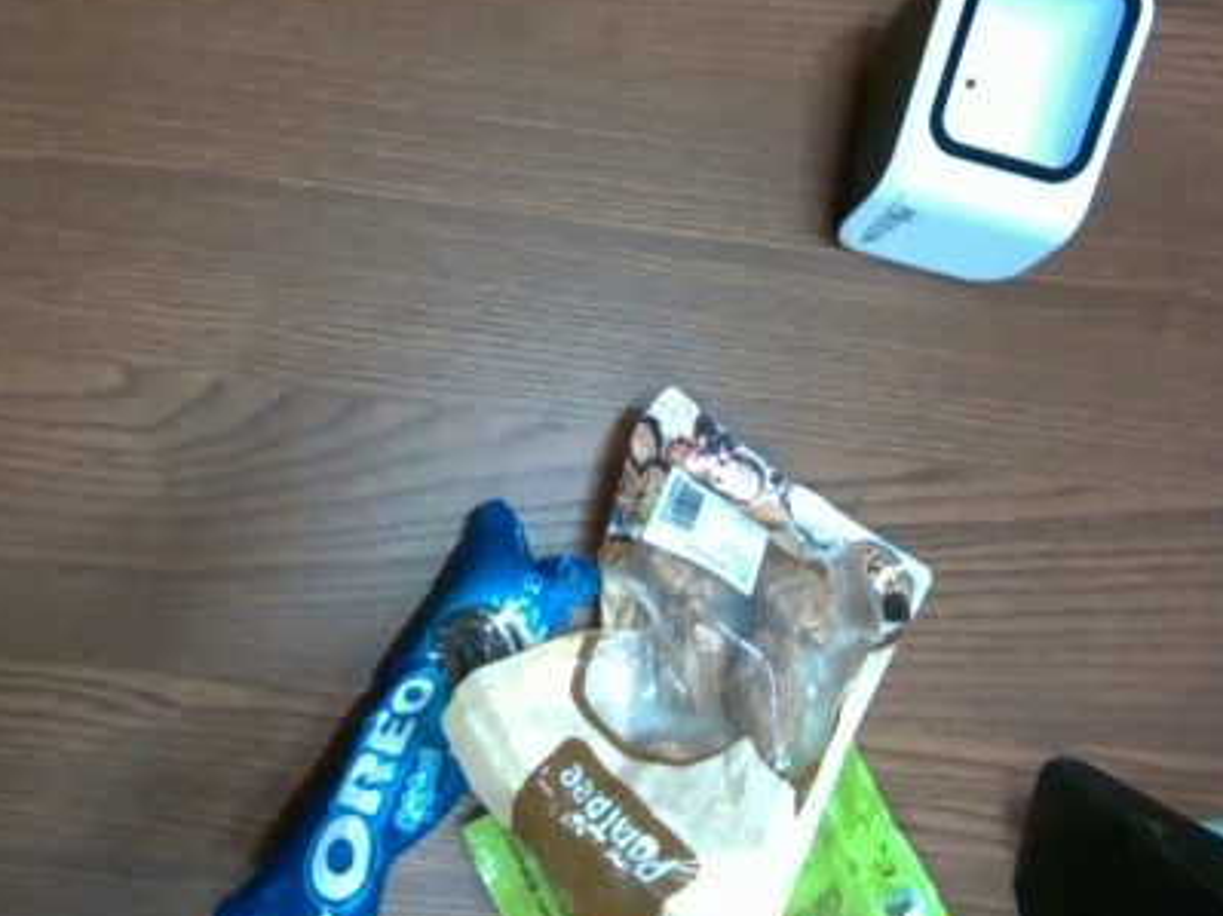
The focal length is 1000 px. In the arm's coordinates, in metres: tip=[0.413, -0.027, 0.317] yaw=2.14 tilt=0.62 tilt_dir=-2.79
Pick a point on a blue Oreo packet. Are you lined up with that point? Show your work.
Blue Oreo packet: pixel (301, 914)
Spot straight below the gripper: (357, 654)
Gap right in the image ≈ -0.019 m
Gap up in the image ≈ -0.091 m
Image right, in the arm's axes = (cos(yaw), sin(yaw)) = (cos(2.14), sin(2.14)) = (-0.539, 0.842)
Image up, in the arm's axes = (-sin(yaw), cos(yaw)) = (-0.842, -0.539)
Move = gap right × image right + gap up × image up = -0.019 × (-0.539, 0.842) + (-0.091) × (-0.842, -0.539) = (0.087, 0.033) m
New position = tip + move = (0.413, -0.027) + (0.087, 0.033) = (0.500, 0.006) m
Distance to move = √(0.087² + 0.033²) = 0.093 m
Lined up (within 0.02 m)? 0.093 ≥ 0.02, so no
